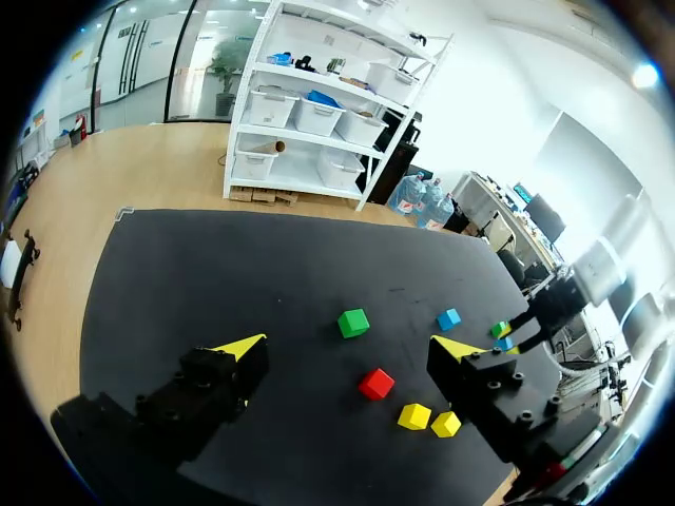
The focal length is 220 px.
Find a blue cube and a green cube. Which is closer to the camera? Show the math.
Blue cube: at (448, 318), depth ≈ 37.6 cm
Green cube: at (352, 322), depth ≈ 29.4 cm
Comparison: 29.4 < 37.6
Closer: green cube
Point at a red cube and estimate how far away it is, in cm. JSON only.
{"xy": [375, 385], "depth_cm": 24.2}
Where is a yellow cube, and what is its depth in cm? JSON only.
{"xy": [413, 419], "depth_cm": 22.2}
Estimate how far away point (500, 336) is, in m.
0.337
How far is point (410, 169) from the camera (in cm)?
225.7
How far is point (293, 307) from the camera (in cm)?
30.4
